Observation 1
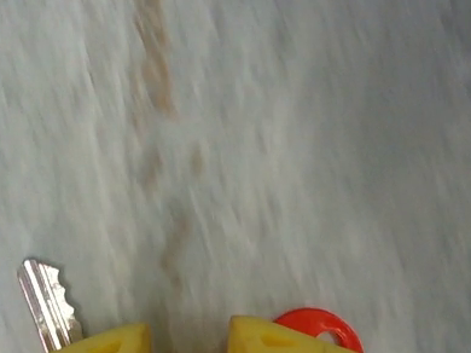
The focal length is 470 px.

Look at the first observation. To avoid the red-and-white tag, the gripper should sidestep left.
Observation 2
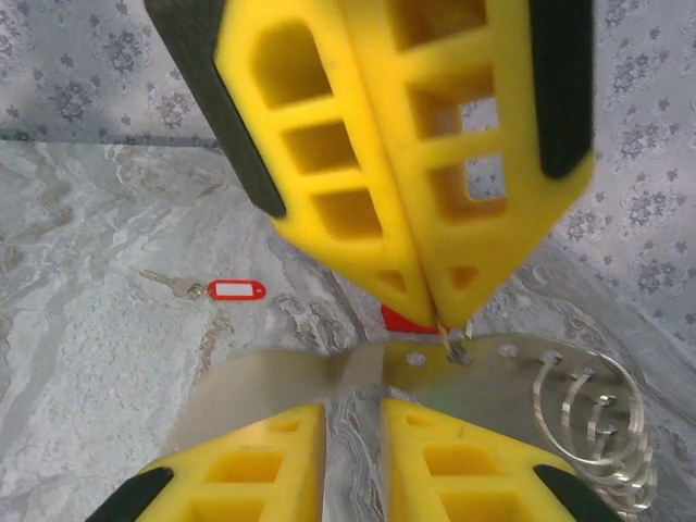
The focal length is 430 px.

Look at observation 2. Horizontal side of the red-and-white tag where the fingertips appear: right
